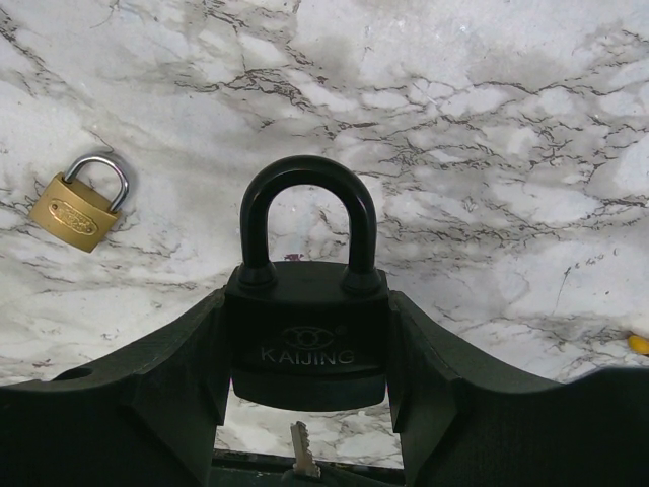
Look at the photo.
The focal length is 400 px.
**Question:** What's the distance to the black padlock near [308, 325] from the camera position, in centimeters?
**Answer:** Roughly 12.6 cm

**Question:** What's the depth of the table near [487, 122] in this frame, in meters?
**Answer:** Roughly 0.220 m

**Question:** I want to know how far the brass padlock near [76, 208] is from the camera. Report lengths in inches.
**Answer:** Roughly 8.4 in

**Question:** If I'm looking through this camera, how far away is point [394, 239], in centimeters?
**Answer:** Roughly 25.4 cm

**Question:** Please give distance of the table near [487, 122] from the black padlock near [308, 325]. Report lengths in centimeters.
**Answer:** Roughly 16.4 cm

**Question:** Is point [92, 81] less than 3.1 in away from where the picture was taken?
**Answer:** No

